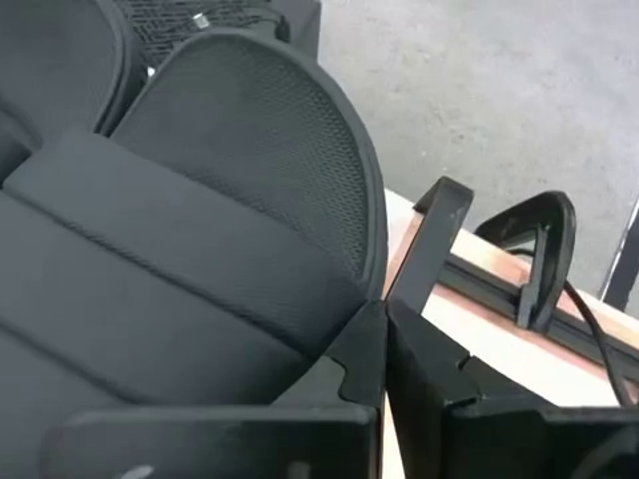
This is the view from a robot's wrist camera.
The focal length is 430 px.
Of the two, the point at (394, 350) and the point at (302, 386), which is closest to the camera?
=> point at (302, 386)
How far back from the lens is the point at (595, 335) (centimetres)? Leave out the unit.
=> 27.1
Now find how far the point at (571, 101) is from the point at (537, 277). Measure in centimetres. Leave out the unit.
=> 123.8
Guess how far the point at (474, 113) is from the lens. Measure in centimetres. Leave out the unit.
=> 123.1
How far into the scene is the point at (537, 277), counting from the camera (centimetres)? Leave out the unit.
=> 27.8
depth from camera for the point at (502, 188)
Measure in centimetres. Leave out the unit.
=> 118.9
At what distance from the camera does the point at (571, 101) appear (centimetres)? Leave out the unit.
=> 125.7
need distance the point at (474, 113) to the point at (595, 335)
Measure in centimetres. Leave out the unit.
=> 108.5
